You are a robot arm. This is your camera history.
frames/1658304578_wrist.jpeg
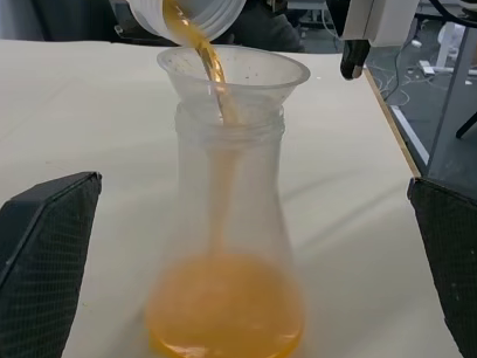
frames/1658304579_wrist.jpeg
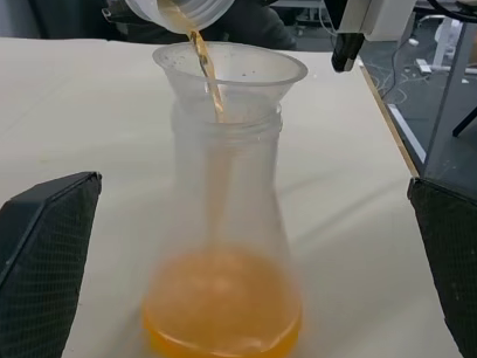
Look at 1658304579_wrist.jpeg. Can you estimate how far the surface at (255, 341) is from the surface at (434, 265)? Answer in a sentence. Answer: The surface at (434, 265) and the surface at (255, 341) are 0.146 m apart.
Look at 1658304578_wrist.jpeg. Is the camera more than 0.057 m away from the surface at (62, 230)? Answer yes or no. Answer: yes
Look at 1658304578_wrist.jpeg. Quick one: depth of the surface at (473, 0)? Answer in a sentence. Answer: Seen from the camera, the surface at (473, 0) lies at a depth of 0.300 m.
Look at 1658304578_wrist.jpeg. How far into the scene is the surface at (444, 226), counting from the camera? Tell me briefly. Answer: The depth of the surface at (444, 226) is 0.091 m.
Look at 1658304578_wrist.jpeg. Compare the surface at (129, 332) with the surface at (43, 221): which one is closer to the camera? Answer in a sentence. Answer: Between the surface at (129, 332) and the surface at (43, 221), the one more in the foreground is the surface at (43, 221).
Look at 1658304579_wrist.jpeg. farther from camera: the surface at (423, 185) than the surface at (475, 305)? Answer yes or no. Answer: yes
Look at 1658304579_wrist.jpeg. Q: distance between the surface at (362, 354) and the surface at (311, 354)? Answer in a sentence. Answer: The segment joining the surface at (362, 354) and the surface at (311, 354) has a length of 0.026 m.
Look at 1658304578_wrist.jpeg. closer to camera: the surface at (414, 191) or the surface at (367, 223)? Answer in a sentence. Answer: Out of the surface at (414, 191) and the surface at (367, 223), closest to the camera is the surface at (414, 191).
